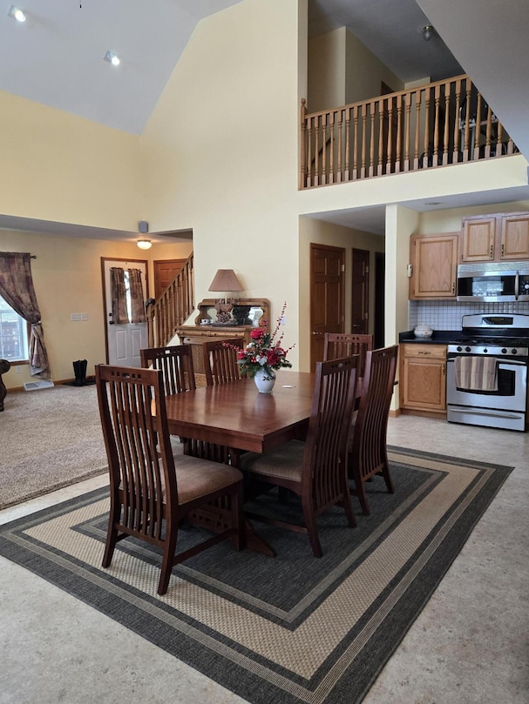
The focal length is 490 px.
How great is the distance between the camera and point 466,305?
5.72 metres

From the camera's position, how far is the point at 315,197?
224 inches

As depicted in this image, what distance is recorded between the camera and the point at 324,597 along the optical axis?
2.29 metres

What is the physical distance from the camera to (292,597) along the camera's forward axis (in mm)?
2288

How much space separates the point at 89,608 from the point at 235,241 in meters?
5.02

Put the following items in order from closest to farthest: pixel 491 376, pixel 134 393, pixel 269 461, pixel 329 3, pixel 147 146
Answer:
pixel 134 393, pixel 269 461, pixel 491 376, pixel 329 3, pixel 147 146

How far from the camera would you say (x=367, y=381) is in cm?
306

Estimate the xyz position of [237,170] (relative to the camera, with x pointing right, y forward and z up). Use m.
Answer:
(-0.36, 6.38, 2.41)

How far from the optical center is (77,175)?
21.3 ft

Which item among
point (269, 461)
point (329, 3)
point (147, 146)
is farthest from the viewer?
point (147, 146)

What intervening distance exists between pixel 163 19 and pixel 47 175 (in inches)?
96.1

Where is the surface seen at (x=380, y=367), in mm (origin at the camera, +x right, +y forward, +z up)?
(747, 3142, -100)

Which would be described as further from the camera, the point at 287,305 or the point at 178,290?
the point at 178,290

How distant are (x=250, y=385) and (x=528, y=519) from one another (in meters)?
1.99

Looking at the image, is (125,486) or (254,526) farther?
(254,526)

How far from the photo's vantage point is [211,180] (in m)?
6.67

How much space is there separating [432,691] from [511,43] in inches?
86.7

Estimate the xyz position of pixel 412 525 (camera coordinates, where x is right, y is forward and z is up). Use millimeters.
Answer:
(897, 2964, -1050)

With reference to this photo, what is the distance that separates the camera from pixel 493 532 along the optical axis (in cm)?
288

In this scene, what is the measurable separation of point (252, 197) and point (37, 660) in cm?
545

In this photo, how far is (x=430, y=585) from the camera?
2368mm

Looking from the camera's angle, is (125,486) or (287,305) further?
(287,305)

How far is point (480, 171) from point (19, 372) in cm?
677
